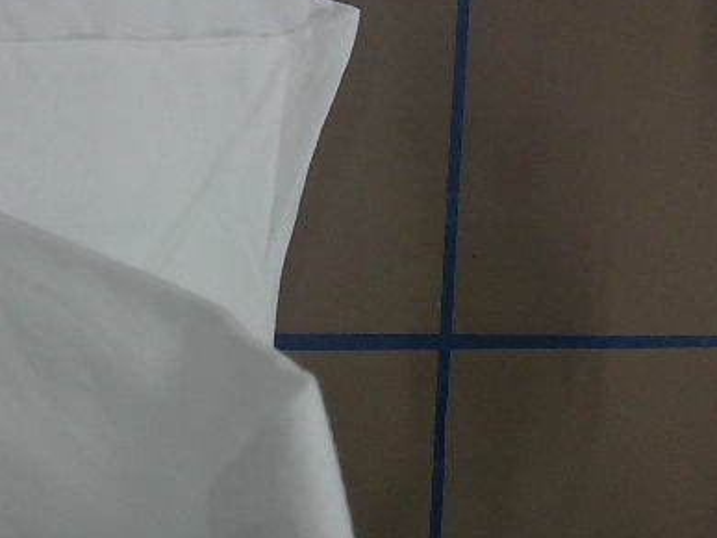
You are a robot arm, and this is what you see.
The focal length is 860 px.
nearer item, the spot at pixel (6, 179) vs the spot at pixel (440, 67): spot at pixel (6, 179)
the spot at pixel (588, 468) to the spot at pixel (440, 67) straight line (centimeters): 31
the spot at pixel (554, 167) or the spot at pixel (360, 125) in front: spot at pixel (360, 125)
lens-to-spot at pixel (588, 468) distance (centimeters): 65
measured depth of the spot at pixel (551, 230) (centimeters): 62
d(the spot at pixel (554, 167), the spot at pixel (551, 230)) (centimeters): 4
the spot at pixel (597, 58) camera range (centimeters): 64
